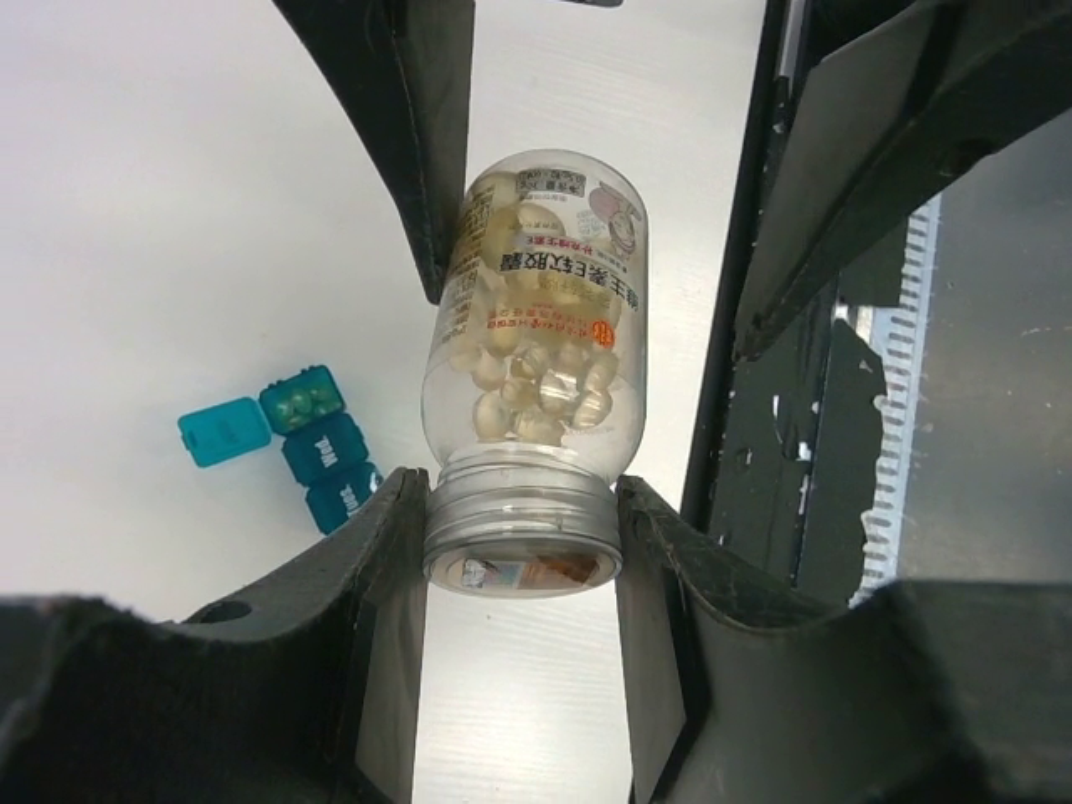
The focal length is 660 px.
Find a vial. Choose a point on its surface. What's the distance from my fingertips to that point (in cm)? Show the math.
Where the fingertips would meet: pixel (522, 486), depth ≈ 14.9 cm
Vial: pixel (538, 360), depth ≈ 12.9 cm
Ahead = object depth - fingertip depth = 12.9 - 14.9 = -2.0 cm
Right of the fingertips ≈ 0.4 cm
Down from the fingertips ≈ -2.7 cm
Distance = sqrt(ahead^2 + right^2 + down^2) = sqrt((-2.0)^2 + 0.4^2 + (-2.7)^2) = 3.4 cm
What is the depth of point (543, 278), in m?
0.137
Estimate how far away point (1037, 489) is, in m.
0.430
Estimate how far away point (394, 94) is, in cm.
11.9
